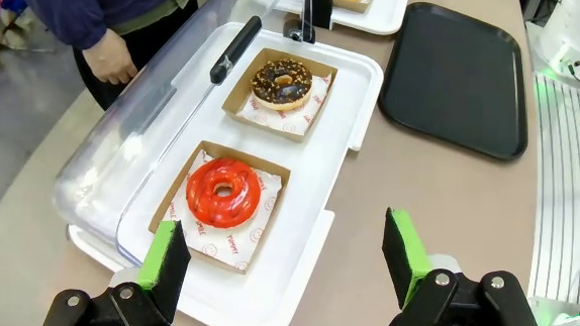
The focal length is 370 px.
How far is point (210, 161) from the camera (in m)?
0.464
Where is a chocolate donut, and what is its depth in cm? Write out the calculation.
Pixel: (282, 83)
Edge pixels: (252, 84), (311, 84)
Size in the image = 311 - 252 = 59 px
True size ~ 9.0 cm
Depth = focal length * true size / size in the image = 370 * 9.0 / 59 = 56.4 cm
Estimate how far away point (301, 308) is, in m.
0.376
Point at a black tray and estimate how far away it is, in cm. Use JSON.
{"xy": [453, 87], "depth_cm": 56.6}
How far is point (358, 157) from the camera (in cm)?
49.5
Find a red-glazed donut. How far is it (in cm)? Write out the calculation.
Pixel: (219, 211)
Edge pixels: (187, 193), (260, 193)
Size in the image = 260 - 187 = 73 px
True size ~ 8.9 cm
Depth = focal length * true size / size in the image = 370 * 8.9 / 73 = 45.1 cm
